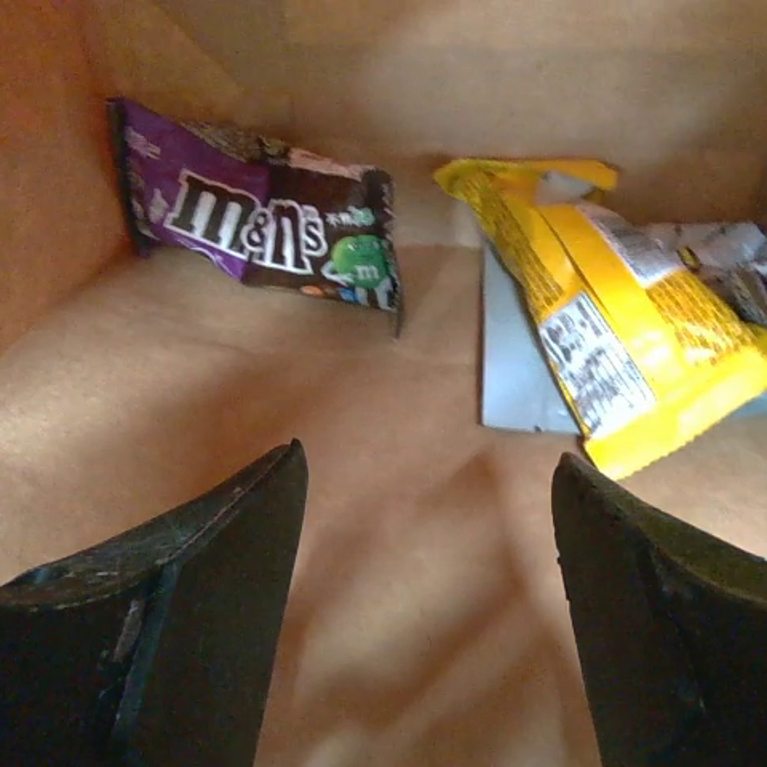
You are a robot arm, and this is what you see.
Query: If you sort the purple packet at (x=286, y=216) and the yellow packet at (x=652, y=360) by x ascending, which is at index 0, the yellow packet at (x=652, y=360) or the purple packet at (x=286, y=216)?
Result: the purple packet
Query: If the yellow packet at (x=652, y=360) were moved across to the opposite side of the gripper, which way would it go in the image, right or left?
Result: left
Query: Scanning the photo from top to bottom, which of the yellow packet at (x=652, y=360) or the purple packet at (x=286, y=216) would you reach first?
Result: the purple packet
